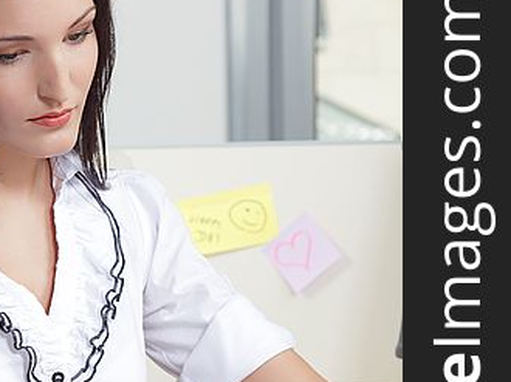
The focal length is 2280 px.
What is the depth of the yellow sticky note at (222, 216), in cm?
202.5
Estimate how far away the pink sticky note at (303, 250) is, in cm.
200.8
